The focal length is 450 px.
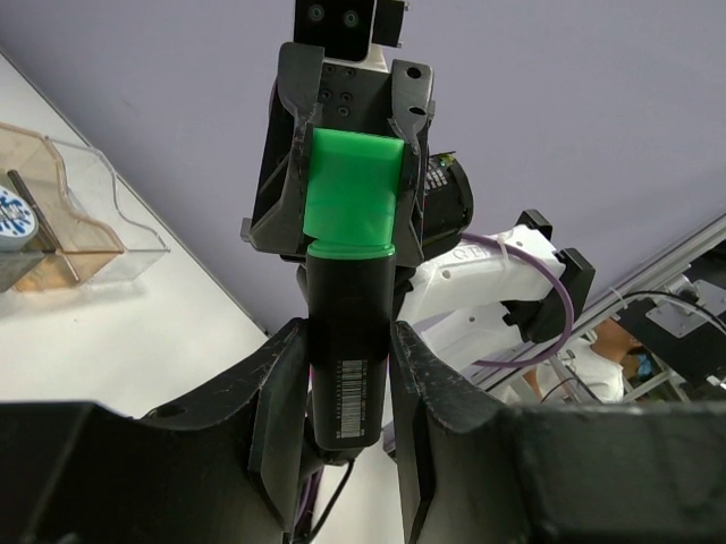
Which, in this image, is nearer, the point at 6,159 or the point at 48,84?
the point at 6,159

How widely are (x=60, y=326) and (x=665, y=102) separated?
0.87 m

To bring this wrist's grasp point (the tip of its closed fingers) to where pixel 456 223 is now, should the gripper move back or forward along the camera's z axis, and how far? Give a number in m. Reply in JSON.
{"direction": "forward", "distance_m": 0.150}

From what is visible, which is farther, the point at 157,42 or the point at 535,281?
the point at 157,42

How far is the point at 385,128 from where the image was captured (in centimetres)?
19.0

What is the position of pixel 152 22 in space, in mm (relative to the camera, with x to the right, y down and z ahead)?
(-324, -388, 665)

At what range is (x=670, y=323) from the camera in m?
0.78

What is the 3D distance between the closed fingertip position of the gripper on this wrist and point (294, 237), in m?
0.04

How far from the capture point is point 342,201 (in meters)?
0.13

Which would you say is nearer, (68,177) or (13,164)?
(13,164)

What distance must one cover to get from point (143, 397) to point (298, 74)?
385mm

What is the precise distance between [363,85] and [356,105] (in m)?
0.01

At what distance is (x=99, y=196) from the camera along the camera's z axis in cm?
59.4

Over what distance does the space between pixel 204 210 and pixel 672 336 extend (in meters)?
0.84

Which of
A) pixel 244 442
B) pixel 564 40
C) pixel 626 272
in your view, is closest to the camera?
pixel 244 442

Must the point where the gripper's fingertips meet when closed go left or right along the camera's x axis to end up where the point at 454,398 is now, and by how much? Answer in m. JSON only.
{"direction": "right", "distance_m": 0.022}

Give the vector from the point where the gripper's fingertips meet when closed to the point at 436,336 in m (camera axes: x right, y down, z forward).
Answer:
(0.082, 0.047, 0.338)

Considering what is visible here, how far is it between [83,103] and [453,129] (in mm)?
593

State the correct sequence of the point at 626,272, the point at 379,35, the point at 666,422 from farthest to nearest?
the point at 626,272 > the point at 379,35 > the point at 666,422

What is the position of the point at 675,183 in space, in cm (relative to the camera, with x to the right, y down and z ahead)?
(51.5, -15.9, 73.2)

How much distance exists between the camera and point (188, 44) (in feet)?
2.21

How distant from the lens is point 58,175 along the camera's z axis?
1.557ft

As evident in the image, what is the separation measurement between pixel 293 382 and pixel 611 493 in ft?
0.27

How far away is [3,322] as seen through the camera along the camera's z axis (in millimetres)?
371

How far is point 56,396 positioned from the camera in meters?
0.37

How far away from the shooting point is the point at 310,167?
0.12 metres

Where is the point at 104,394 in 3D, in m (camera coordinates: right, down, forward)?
(-0.243, 0.109, 0.410)
